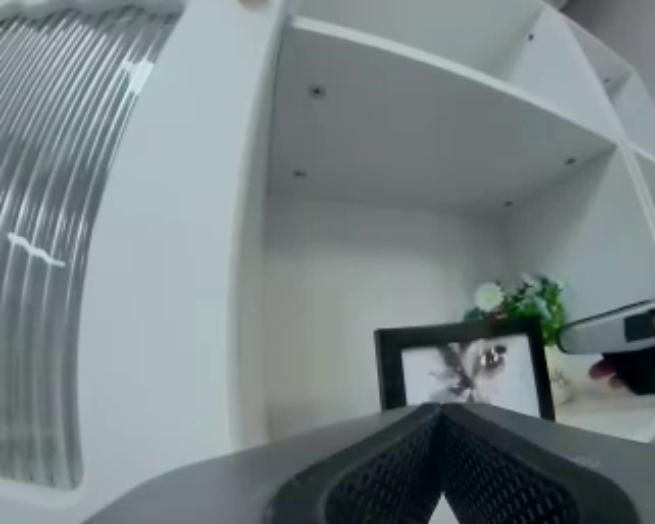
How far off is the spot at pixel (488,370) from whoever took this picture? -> 21.2 centimeters
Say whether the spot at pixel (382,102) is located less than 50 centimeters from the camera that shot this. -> yes
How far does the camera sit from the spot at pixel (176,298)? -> 11.4 centimeters
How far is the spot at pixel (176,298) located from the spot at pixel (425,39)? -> 57.4 centimeters
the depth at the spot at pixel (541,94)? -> 37.6 centimeters
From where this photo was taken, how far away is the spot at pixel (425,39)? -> 45.7 centimeters
